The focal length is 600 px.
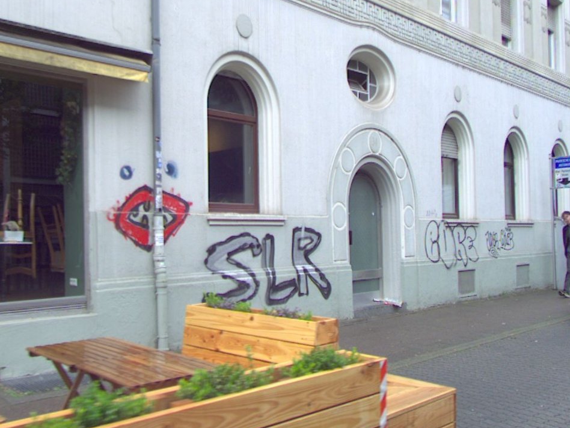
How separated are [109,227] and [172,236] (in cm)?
90

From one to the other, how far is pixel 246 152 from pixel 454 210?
608cm

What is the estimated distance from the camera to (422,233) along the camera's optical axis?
11.5m

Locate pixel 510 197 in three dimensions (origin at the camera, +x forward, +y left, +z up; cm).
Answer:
(1583, -544, 39)

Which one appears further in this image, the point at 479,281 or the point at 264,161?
the point at 479,281

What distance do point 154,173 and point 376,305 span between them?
16.0 ft

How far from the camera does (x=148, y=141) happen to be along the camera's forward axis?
6847 millimetres

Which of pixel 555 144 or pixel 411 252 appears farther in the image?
pixel 555 144

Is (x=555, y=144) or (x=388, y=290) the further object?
(x=555, y=144)

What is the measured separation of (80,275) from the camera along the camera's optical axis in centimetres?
634

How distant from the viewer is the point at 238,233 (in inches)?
309

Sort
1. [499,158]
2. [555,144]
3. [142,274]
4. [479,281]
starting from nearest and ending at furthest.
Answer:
[142,274]
[479,281]
[499,158]
[555,144]

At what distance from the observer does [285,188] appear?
8.71 metres

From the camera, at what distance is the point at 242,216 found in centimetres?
790

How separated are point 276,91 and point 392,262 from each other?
4017mm

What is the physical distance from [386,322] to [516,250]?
6.19 meters

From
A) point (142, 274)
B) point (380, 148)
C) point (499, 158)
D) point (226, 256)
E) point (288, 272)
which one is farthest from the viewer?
point (499, 158)

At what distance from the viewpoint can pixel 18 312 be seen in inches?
218

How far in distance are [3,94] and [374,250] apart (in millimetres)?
6909

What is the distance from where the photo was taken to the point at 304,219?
8.92 m

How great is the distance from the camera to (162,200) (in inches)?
267

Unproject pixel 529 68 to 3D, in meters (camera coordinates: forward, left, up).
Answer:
(15.57, -5.75, 3.34)

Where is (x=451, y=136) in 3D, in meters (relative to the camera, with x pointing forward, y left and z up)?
(13.19, -3.37, 1.54)
